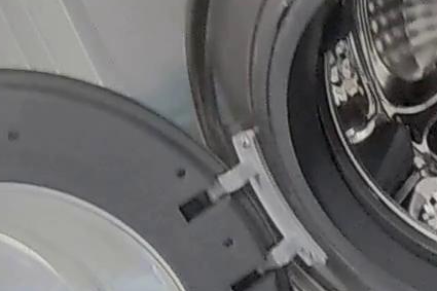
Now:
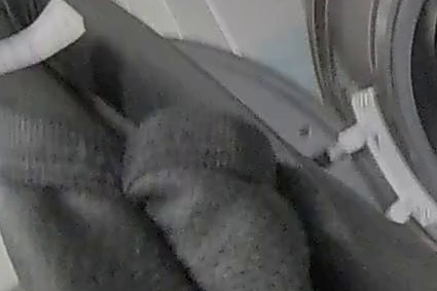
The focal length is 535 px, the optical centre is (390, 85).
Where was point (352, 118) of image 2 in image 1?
[234, 159]
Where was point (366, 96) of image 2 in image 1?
[247, 136]
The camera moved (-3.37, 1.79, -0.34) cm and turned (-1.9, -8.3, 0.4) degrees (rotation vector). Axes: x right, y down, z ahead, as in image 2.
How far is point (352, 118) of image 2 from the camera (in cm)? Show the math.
Match in image 1: (234, 159)
Lens distortion: too large to triangulate
Estimated depth ≈ 46.3 cm
